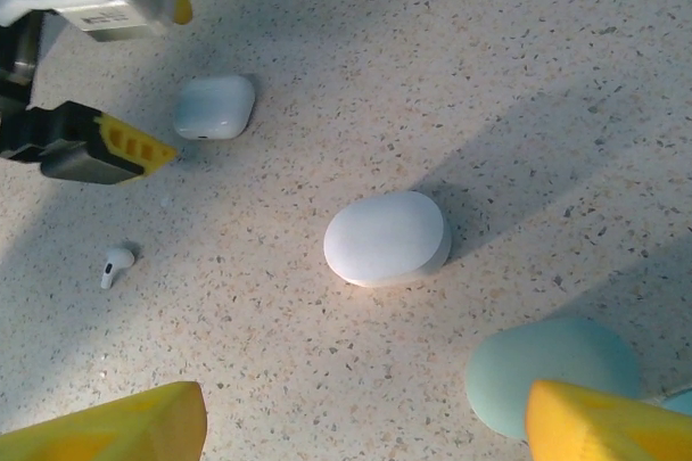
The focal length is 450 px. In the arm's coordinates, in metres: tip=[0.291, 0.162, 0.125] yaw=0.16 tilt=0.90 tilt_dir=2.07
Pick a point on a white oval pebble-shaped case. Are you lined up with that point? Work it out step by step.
White oval pebble-shaped case: at (386, 239)
Going straight down, the gripper lands at: (466, 409)
Offset right in the image ~ -0.024 m
Offset up in the image ~ 0.072 m
Image right, in the arm's axes = (cos(yaw), sin(yaw)) = (cos(0.16), sin(0.16)) = (0.987, 0.159)
Image up, in the arm's axes = (-sin(yaw), cos(yaw)) = (-0.159, 0.987)
Move = offset right * image right + offset up * image up = -0.024 * (0.987, 0.159) + 0.072 * (-0.159, 0.987) = (-0.035, 0.067) m
Target = tip + move = (0.291, 0.162) + (-0.035, 0.067) = (0.256, 0.229) m
Length of the move = sqrt((-0.035)**2 + 0.067**2) = 0.076 m
Lined up (within 0.02 m)? 0.076 >= 0.02, so no
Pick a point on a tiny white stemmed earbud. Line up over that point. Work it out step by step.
Tiny white stemmed earbud: at (114, 265)
Going straight down, the gripper lands at: (466, 409)
Offset right in the image ~ -0.219 m
Offset up in the image ~ 0.089 m
Image right, in the arm's axes = (cos(yaw), sin(yaw)) = (cos(0.16), sin(0.16)) = (0.987, 0.159)
Image up, in the arm's axes = (-sin(yaw), cos(yaw)) = (-0.159, 0.987)
Move = offset right * image right + offset up * image up = -0.219 * (0.987, 0.159) + 0.089 * (-0.159, 0.987) = (-0.230, 0.053) m
Target = tip + move = (0.291, 0.162) + (-0.230, 0.053) = (0.061, 0.215) m
Length of the move = sqrt((-0.230)**2 + 0.053**2) = 0.236 m
Already lined up (within 0.02 m)? 0.236 >= 0.02, so no
